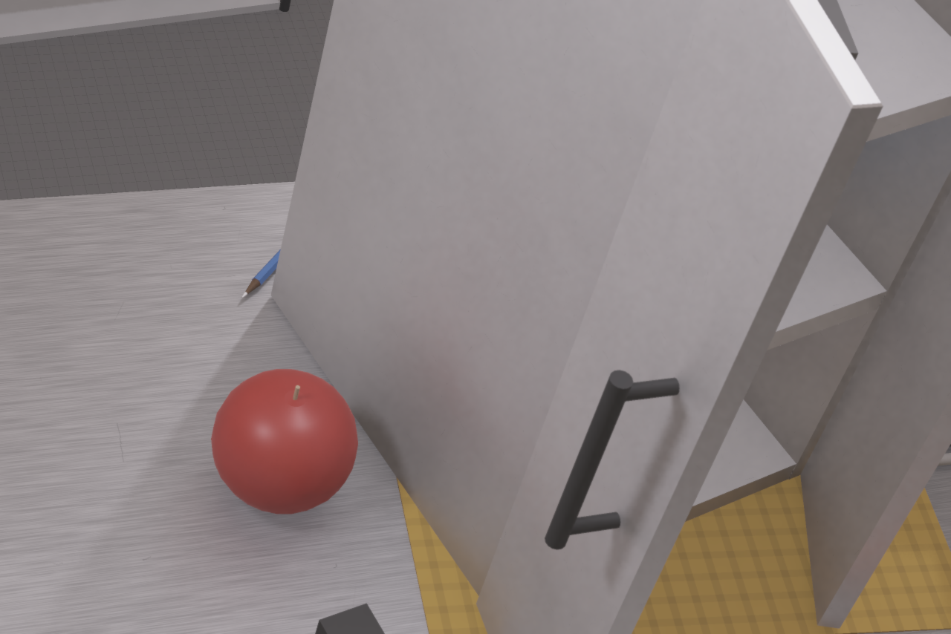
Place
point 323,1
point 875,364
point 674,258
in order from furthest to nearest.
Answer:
point 323,1 > point 875,364 > point 674,258

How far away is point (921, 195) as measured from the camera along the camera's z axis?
3.839ft

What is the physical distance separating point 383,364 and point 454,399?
75mm

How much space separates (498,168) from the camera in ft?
3.55

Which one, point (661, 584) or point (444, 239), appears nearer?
point (444, 239)

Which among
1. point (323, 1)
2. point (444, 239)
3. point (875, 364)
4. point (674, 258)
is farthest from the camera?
point (323, 1)

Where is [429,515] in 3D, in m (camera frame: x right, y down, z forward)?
(-0.027, 0.117, 1.255)

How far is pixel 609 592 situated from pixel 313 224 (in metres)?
0.34

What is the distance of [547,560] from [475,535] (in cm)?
10.2

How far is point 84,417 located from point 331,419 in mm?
160

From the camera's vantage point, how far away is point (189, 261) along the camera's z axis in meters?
1.36

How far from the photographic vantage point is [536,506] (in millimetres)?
1125

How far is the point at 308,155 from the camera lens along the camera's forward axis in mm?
1256

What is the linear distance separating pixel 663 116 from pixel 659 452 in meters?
0.16

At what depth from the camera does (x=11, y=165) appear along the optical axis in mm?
2516

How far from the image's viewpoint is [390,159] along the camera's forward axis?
1175 mm

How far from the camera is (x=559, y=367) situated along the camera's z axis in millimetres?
1087

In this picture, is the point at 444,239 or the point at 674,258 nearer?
the point at 674,258

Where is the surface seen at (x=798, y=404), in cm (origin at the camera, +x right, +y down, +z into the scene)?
(19.9, 5.4, 131.3)

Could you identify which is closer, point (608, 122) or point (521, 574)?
point (608, 122)

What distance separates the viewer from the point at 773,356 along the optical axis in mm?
1321

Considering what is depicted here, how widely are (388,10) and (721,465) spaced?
1.223 ft

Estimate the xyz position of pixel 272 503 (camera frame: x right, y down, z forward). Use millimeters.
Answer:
(-115, 106, 1204)
